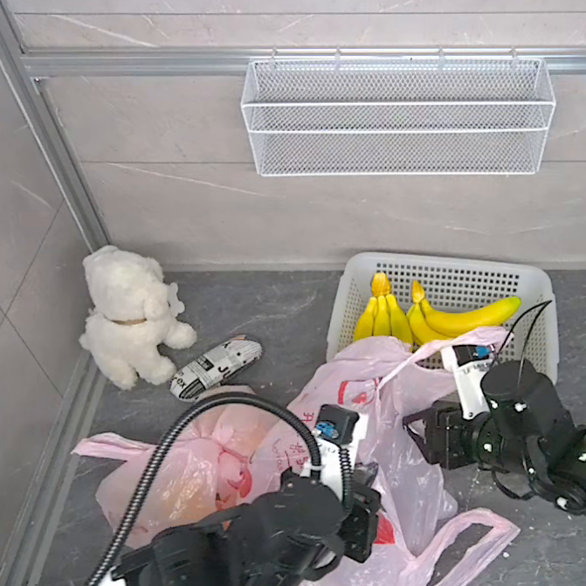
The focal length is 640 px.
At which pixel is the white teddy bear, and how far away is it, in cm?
(133, 330), 99.4 cm
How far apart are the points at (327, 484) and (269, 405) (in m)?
0.08
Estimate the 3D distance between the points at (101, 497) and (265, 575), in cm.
44.5
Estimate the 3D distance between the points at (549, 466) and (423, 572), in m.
0.20
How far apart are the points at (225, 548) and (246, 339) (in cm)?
60.1
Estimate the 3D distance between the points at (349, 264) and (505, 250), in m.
0.33
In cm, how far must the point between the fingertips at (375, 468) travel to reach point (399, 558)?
11.7
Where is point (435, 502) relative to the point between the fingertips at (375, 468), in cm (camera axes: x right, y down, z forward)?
7.2, 6.2, 8.9
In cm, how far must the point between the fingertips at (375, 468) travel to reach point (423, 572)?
13.4
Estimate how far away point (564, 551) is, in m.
0.89
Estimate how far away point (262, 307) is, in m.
1.17
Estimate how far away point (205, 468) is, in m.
0.79
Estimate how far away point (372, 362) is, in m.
0.77
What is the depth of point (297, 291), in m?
1.20
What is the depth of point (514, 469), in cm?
67.1
